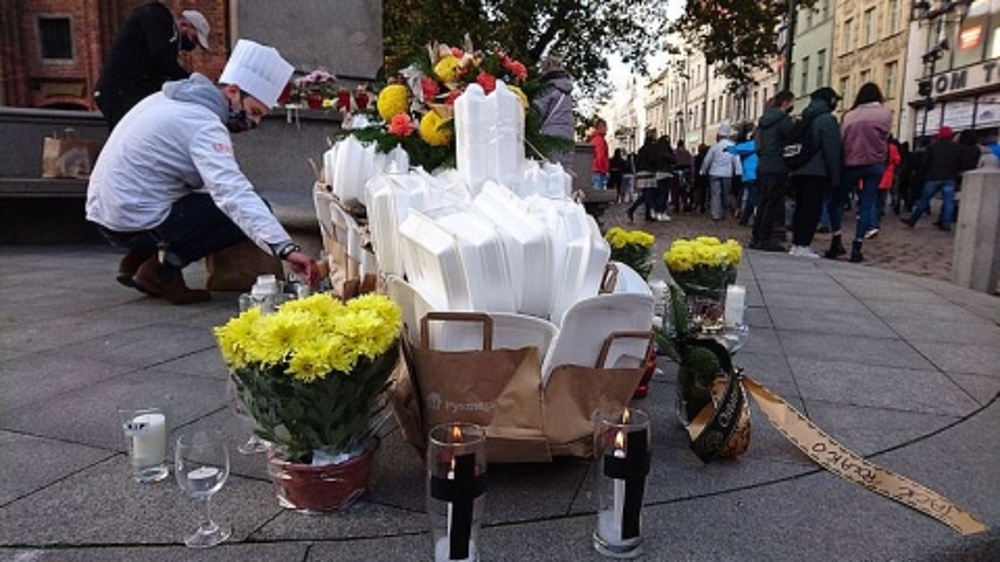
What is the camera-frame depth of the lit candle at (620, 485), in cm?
179.8
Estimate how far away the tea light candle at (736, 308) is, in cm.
305.3
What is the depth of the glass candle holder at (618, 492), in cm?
179.9
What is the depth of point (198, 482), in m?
1.831
